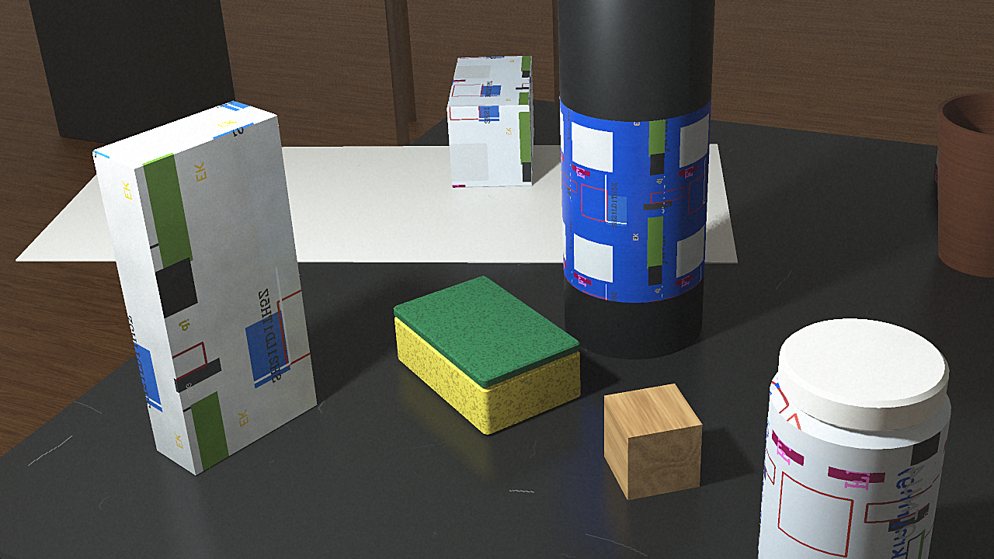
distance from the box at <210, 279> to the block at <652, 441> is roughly 24.2 centimeters
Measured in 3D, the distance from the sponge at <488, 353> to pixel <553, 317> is 11.7 centimeters.
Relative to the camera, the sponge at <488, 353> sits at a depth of 69.1 centimeters.
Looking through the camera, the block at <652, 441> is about 61.7 centimeters away.
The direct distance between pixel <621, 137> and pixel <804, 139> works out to 41.4 centimeters.
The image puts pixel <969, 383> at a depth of 71.1 centimeters.
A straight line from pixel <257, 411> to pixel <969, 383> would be 41.0 centimeters long.
